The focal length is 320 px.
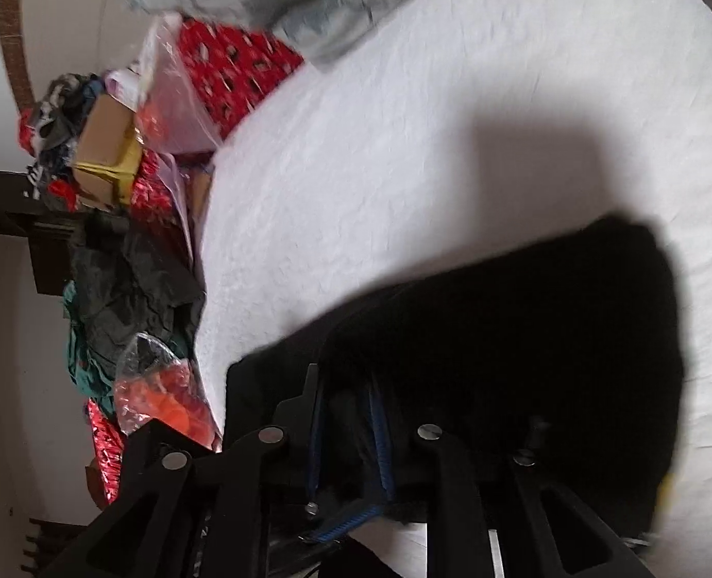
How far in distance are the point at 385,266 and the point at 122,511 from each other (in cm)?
17.7

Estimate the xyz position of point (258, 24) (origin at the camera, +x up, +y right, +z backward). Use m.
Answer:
(0.296, -0.104, -0.251)

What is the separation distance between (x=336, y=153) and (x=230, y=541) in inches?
10.30

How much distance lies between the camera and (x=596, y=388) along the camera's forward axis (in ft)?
0.268

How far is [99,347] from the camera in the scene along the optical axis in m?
0.539

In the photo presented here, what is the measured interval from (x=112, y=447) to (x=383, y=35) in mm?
1061

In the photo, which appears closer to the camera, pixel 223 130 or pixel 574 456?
pixel 574 456

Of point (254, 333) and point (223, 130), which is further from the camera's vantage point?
point (223, 130)

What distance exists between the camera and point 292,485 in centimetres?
6.4

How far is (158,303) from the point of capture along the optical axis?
1.742ft

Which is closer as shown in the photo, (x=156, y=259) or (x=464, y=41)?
(x=464, y=41)

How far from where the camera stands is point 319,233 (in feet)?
0.834

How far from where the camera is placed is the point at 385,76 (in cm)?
21.1

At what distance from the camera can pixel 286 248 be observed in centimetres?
29.5

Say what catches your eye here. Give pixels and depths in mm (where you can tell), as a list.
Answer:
- bed (437,118): 168 mm
- pants (540,339)

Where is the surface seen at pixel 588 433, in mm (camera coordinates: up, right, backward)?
(-49, 81, -80)

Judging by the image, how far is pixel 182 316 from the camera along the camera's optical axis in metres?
0.556

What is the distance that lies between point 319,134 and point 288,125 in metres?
0.095
